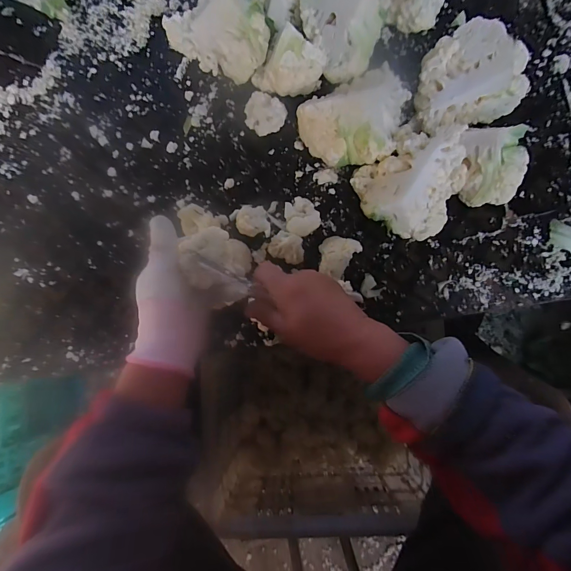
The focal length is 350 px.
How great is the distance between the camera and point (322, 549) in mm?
726

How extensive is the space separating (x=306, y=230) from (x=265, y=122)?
0.488ft

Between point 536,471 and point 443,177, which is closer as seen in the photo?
point 536,471

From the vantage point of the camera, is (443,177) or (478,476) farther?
(443,177)

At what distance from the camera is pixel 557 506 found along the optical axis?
0.232 meters

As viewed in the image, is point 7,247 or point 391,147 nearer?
point 391,147

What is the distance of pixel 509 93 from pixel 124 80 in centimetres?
49.1

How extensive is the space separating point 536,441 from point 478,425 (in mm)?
38

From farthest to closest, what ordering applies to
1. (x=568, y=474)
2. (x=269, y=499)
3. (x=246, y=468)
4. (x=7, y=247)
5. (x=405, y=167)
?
(x=246, y=468)
(x=269, y=499)
(x=7, y=247)
(x=405, y=167)
(x=568, y=474)

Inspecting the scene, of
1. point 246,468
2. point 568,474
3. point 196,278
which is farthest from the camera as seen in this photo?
point 246,468

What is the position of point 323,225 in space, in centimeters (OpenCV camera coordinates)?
(4.9, -7.6, 44.2)

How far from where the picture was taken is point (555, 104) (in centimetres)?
47.3

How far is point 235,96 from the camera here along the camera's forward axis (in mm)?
463

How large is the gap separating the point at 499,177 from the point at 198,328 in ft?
1.200

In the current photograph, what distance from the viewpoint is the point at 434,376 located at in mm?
262

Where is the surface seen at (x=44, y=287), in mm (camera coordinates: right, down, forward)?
(-301, 3, 432)

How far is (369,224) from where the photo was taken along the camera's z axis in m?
0.443

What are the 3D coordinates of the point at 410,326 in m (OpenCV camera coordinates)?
(0.155, 0.051, 0.431)

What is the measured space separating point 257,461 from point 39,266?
51.6 cm

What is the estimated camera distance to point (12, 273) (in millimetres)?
431

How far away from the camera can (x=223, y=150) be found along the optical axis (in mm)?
455

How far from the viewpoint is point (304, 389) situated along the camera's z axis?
0.685 m

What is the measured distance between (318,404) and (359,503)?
0.596 feet
